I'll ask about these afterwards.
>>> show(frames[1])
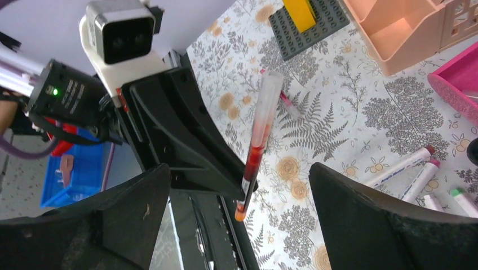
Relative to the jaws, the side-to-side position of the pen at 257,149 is 0.4 inches right.
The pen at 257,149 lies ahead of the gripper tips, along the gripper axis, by 0.4 inches.
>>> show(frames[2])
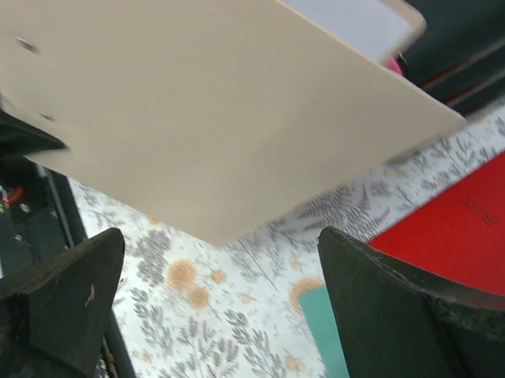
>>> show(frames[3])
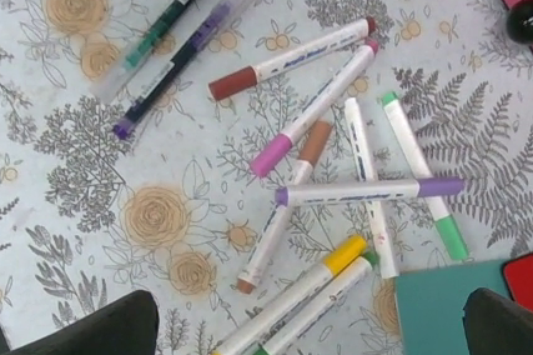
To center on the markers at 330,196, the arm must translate right.
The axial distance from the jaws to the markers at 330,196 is 6.0 inches.
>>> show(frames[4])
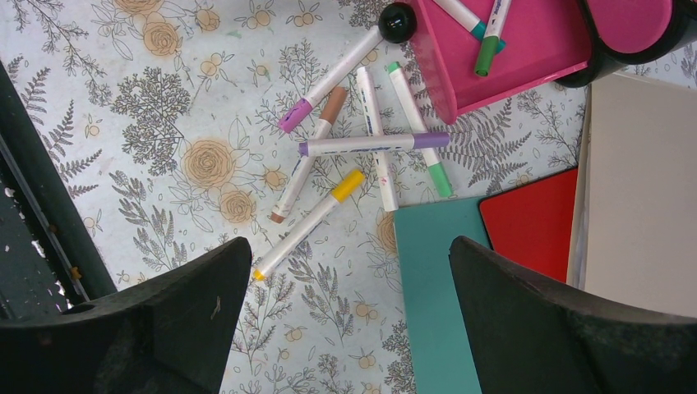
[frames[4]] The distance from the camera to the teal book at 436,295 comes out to 12.4 inches.
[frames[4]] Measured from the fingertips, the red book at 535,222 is 9.3 inches away.
